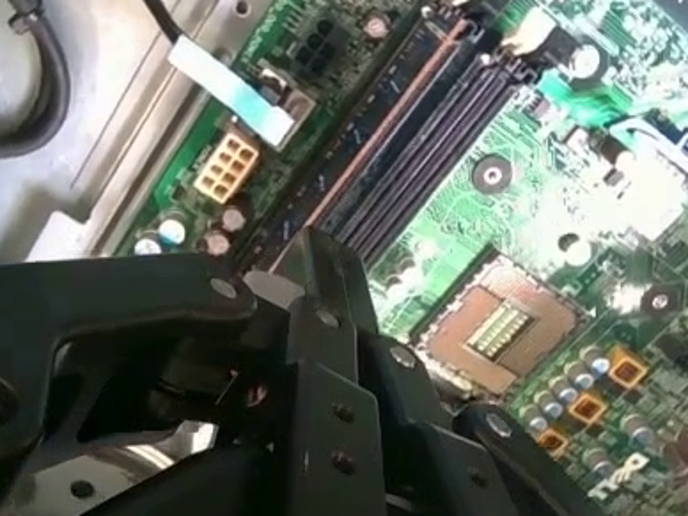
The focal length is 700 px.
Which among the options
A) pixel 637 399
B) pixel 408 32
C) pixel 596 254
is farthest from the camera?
pixel 637 399

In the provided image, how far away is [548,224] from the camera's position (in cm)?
22.0

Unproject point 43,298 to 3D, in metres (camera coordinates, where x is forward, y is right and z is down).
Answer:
(0.085, -0.037, 0.005)

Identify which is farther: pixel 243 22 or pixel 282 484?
pixel 243 22

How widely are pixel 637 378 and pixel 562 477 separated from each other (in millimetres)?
143

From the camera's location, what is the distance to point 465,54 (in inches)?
7.49

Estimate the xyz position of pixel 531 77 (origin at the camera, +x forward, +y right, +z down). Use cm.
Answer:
(18.6, 4.8, -4.6)

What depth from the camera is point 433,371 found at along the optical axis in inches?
9.35

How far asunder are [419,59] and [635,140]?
0.08 metres

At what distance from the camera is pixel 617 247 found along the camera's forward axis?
0.740 feet

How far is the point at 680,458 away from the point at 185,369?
22.5cm

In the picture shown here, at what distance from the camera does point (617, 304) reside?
9.22 inches

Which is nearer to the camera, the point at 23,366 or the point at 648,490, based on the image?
the point at 23,366

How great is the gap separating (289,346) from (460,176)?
11.8 cm

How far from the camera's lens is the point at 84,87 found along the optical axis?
20.4cm

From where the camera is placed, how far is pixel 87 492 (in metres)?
0.27

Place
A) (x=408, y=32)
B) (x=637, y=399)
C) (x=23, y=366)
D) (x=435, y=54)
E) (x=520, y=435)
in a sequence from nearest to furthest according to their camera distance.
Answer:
1. (x=23, y=366)
2. (x=520, y=435)
3. (x=435, y=54)
4. (x=408, y=32)
5. (x=637, y=399)

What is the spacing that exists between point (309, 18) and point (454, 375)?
0.407ft

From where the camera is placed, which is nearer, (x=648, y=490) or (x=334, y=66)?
(x=334, y=66)

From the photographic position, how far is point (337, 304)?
131mm

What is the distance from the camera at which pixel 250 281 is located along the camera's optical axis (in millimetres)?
128

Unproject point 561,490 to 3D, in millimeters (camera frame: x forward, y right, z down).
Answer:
(106, 33, 35)
